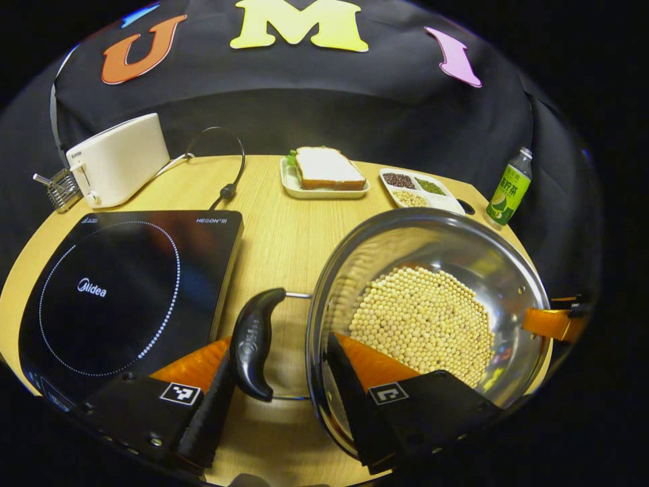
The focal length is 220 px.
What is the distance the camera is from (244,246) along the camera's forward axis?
0.769 ft

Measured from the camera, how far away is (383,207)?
1.092 feet

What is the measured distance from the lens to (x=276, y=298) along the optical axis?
5.18 inches

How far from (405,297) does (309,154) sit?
30.6 cm

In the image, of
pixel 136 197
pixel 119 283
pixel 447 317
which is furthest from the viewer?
pixel 136 197

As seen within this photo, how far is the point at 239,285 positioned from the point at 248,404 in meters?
0.130

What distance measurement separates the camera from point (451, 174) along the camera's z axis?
1.959 feet

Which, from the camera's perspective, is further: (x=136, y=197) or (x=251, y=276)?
(x=136, y=197)

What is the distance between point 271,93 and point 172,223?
0.438m

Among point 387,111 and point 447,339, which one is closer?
point 447,339

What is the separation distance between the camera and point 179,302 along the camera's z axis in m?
0.126

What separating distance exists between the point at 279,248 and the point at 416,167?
1.817 feet

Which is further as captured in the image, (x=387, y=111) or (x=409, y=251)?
(x=387, y=111)

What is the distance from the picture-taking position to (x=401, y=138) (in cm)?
51.4

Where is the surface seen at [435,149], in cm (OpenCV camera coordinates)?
(35.0, -31.8, 54.0)

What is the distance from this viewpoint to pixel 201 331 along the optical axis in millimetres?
116

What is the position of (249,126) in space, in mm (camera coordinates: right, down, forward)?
(-174, -333, 441)

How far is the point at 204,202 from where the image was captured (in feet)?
0.945

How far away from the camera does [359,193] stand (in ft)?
1.079

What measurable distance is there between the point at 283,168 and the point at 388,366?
0.370m

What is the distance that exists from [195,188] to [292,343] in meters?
0.323

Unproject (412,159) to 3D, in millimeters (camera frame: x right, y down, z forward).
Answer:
(274, -280, 568)

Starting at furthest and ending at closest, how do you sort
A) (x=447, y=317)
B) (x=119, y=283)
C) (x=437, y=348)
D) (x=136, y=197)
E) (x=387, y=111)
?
(x=387, y=111)
(x=136, y=197)
(x=447, y=317)
(x=437, y=348)
(x=119, y=283)
